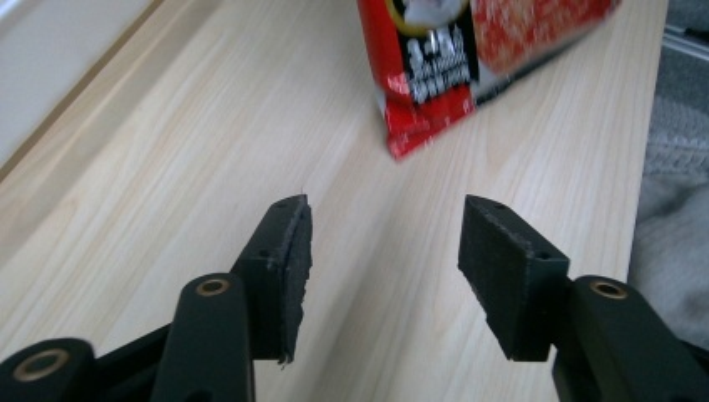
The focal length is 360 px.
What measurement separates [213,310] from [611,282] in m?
0.073

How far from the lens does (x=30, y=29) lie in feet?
0.466

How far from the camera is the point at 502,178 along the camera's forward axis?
0.173 m

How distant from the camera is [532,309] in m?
0.073

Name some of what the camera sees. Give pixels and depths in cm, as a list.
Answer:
- packet (435, 67): 15.3 cm

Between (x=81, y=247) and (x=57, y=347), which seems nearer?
(x=57, y=347)

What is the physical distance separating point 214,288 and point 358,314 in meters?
0.089

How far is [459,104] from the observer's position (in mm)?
169

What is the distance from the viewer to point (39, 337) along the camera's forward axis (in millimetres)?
140

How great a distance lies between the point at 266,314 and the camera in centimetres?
7.3

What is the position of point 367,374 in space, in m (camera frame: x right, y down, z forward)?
(0.005, 0.067, 0.140)

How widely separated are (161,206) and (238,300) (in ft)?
0.389

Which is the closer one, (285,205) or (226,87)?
(285,205)

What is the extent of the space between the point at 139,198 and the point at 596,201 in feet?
0.693

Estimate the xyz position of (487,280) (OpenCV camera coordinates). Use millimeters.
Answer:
(32, 19, 88)

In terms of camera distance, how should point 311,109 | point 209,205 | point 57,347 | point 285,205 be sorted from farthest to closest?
point 311,109 → point 209,205 → point 285,205 → point 57,347

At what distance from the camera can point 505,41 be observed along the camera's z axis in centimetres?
16.2

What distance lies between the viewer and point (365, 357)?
142 mm
